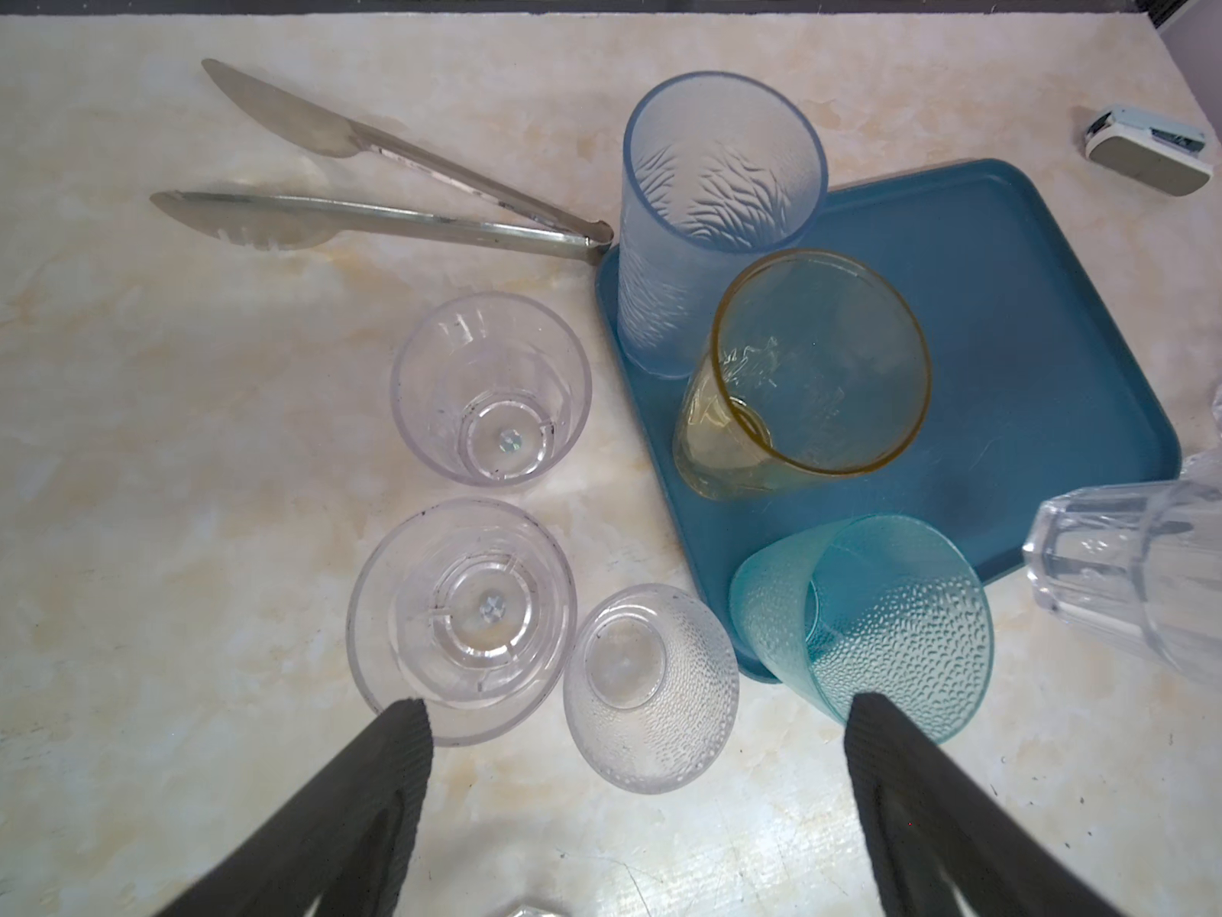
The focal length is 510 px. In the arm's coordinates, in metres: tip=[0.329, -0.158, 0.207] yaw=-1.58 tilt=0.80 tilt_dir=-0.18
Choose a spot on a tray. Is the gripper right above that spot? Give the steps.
Tray: at (1046, 418)
Going straight down, the gripper lands at: (584, 671)
Error right in the image ≈ 0.336 m
Error up in the image ≈ 0.146 m
Image right, in the arm's axes = (cos(yaw), sin(yaw)) = (cos(-1.58), sin(-1.58)) = (-0.009, -1.000)
Image up, in the arm's axes = (-sin(yaw), cos(yaw)) = (1.000, -0.009)
Move = error right × image right + error up × image up = 0.336 × (-0.009, -1.000) + 0.146 × (1.000, -0.009) = (0.143, -0.337) m
Target = tip + move = (0.329, -0.158) + (0.143, -0.337) = (0.472, -0.495) m
Distance to move = √(0.143² + (-0.337)²) = 0.366 m
Lined up (within 0.02 m)? 0.366 ≥ 0.02, so no
